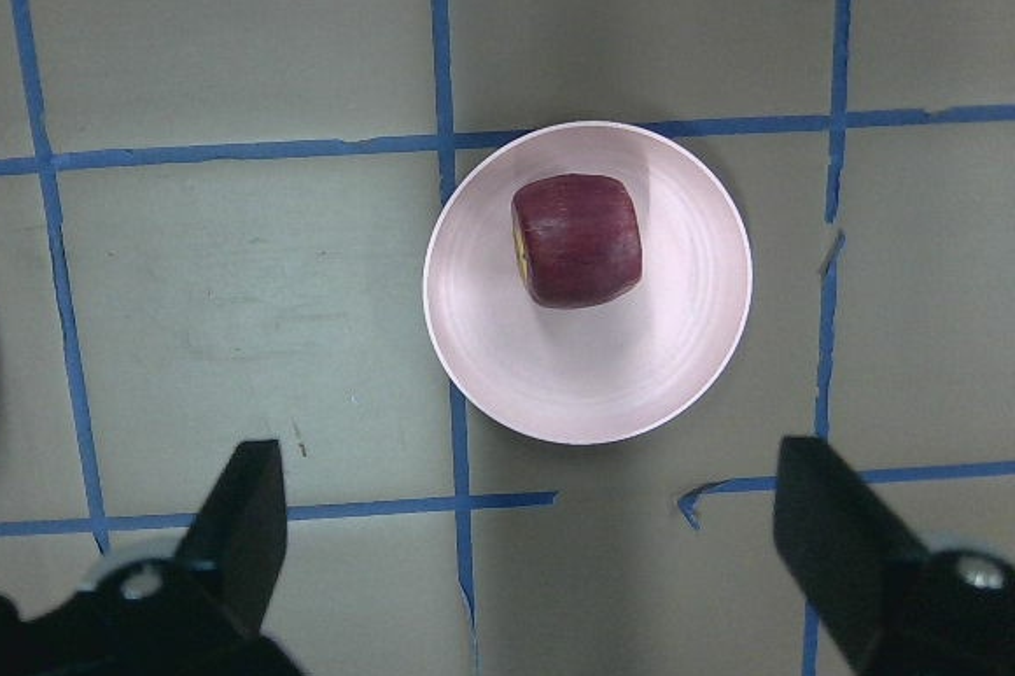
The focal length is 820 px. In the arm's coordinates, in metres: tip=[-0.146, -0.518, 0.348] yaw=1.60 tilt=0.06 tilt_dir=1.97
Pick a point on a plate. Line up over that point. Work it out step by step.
Plate: at (597, 375)
Spot straight below the gripper: (470, 221)
Offset right in the image ≈ 0.080 m
Offset up in the image ≈ -0.103 m
Image right, in the arm's axes = (cos(yaw), sin(yaw)) = (cos(1.60), sin(1.60)) = (-0.029, 1.000)
Image up, in the arm's axes = (-sin(yaw), cos(yaw)) = (-1.000, -0.029)
Move = offset right × image right + offset up × image up = 0.080 × (-0.029, 1.000) + (-0.103) × (-1.000, -0.029) = (0.101, 0.083) m
Target = tip + move = (-0.146, -0.518) + (0.101, 0.083) = (-0.045, -0.435) m
Length of the move = √(0.101² + 0.083²) = 0.131 m
Lined up to begin with (within 0.02 m)? 0.131 ≥ 0.02, so no
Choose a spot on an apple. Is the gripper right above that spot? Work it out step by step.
Apple: at (578, 237)
Spot straight below the gripper: (470, 221)
Offset right in the image ≈ 0.054 m
Offset up in the image ≈ -0.001 m
Image right, in the arm's axes = (cos(yaw), sin(yaw)) = (cos(1.60), sin(1.60)) = (-0.029, 1.000)
Image up, in the arm's axes = (-sin(yaw), cos(yaw)) = (-1.000, -0.029)
Move = offset right × image right + offset up × image up = 0.054 × (-0.029, 1.000) + (-0.001) × (-1.000, -0.029) = (-0.001, 0.054) m
Target = tip + move = (-0.146, -0.518) + (-0.001, 0.054) = (-0.147, -0.464) m
Length of the move = √((-0.001)² + 0.054²) = 0.054 m
Lined up (within 0.02 m)? 0.054 ≥ 0.02, so no
